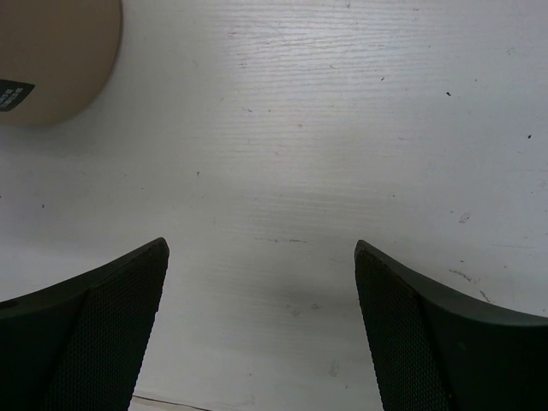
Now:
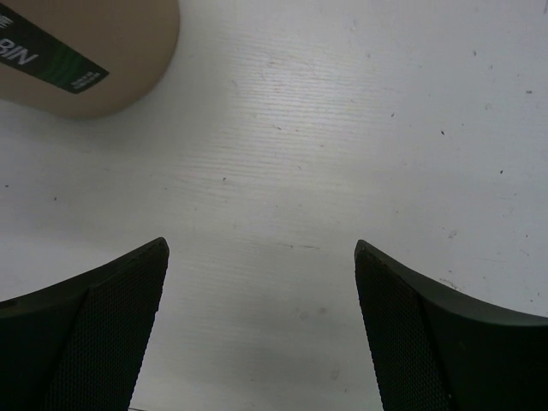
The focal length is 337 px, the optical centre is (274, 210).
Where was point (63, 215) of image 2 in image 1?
[53, 221]
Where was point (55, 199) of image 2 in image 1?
[42, 206]
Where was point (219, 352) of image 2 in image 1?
[215, 348]
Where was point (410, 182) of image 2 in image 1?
[409, 160]
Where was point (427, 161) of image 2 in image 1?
[429, 132]
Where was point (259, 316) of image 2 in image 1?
[249, 313]
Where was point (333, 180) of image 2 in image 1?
[316, 164]
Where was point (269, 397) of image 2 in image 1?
[268, 391]
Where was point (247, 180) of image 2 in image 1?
[221, 172]
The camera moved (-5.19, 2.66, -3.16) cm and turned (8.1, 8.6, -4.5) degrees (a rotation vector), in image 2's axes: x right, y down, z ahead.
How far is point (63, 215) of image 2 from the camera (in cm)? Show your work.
In image 1: (53, 221)
Lens distortion: small
Corrected for the turn = (53, 221) rotated by (-8.1, -8.6, 4.5) degrees = (-34, 252)
Shift in x = -34 − 63 = -97 px
Pixels from centre = -34 − 274 = -308 px
Depth = (focal length × move right − pixels from centre × move ahead) / shift = (337 × (-5.19) − (-308) × (-3.16)) / (-97) = (-1749.03 − 973.28) / (-97) = -2722.31 / (-97) = 28.1 cm
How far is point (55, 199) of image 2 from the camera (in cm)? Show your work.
In image 1: (42, 206)
Lens distortion: small
Corrected for the turn = (42, 206) rotated by (-8.1, -8.6, 4.5) degrees = (-44, 234)
Shift in x = -44 − 55 = -99 px
Pixels from centre = -44 − 274 = -318 px
Depth = (focal length × move right − pixels from centre × move ahead) / shift = (337 × (-5.19) − (-318) × (-3.16)) / (-99) = (-1749.03 − 1004.88) / (-99) = -2753.91 / (-99) = 27.8 cm
